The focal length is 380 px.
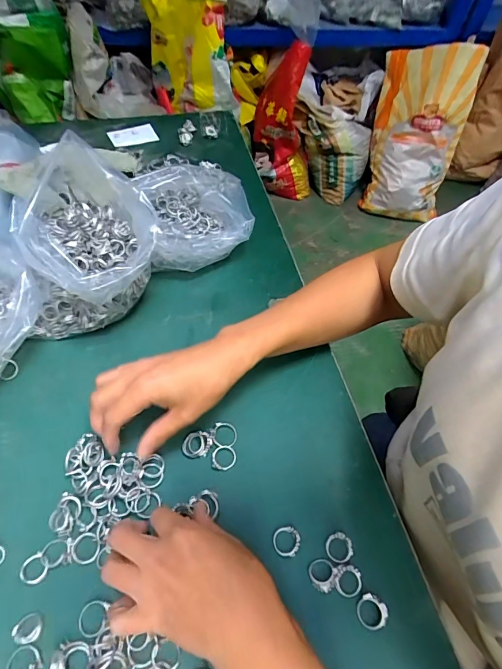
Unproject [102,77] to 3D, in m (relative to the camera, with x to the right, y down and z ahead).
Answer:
(-0.511, -0.883, 1.313)

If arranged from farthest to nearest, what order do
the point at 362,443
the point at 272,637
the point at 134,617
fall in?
the point at 362,443, the point at 134,617, the point at 272,637

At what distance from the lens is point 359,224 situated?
1.691 meters

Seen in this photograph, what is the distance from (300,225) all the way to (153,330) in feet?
4.469

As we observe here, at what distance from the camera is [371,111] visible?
1.836m

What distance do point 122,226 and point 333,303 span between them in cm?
23.4

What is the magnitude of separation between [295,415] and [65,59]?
1.578m

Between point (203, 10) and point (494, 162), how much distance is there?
1.458 m

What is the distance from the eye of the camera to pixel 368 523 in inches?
13.22

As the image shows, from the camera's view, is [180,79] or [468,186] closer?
[180,79]

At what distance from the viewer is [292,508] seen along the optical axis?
33.7 cm

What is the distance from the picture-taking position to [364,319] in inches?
15.60

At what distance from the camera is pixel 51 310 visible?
41.0cm

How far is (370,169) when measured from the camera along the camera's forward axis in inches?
68.97

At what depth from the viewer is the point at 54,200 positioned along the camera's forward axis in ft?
1.630

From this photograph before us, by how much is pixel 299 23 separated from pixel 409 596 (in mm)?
1817

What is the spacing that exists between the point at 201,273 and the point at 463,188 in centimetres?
189.8

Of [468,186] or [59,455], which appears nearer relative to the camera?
[59,455]

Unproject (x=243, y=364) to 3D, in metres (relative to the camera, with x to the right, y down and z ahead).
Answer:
(-0.007, 0.025, 0.325)

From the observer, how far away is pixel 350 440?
1.241 feet

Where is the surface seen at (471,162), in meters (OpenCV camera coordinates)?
(1.053, -0.820, 1.824)

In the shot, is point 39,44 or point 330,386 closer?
point 330,386

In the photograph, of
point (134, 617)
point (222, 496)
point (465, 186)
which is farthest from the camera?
point (465, 186)
